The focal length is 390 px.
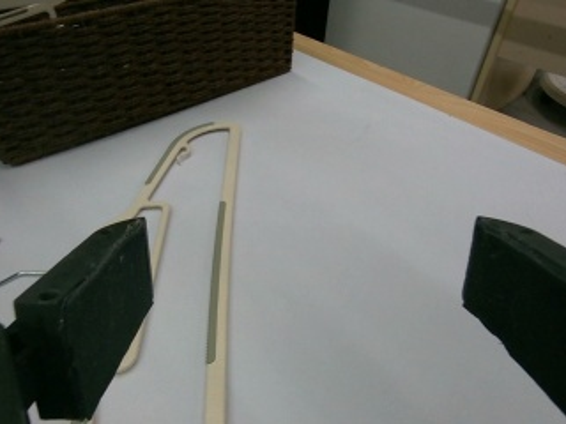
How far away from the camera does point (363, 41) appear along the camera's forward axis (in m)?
1.652

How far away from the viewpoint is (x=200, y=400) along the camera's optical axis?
221 mm

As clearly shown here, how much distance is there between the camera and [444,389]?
0.747 ft

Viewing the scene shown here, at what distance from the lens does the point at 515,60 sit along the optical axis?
132.8 centimetres

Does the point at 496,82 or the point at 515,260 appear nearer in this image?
the point at 515,260

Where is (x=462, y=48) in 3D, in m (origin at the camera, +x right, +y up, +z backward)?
(0.645, 0.589, -1.390)

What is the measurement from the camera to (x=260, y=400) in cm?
22.1

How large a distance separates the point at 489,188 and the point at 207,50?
334mm

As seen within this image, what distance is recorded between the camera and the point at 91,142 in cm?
41.0

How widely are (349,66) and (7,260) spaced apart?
0.516 m

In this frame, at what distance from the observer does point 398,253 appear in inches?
11.98

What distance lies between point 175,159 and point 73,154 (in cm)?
10.9

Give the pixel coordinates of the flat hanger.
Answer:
[221, 237]

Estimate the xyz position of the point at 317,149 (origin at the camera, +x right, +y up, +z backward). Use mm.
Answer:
(36, 67, -408)

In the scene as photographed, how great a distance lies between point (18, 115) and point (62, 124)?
38 millimetres

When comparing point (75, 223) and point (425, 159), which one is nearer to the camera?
point (75, 223)

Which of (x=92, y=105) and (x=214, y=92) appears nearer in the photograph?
(x=92, y=105)

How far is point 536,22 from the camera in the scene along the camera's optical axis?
1.234 m
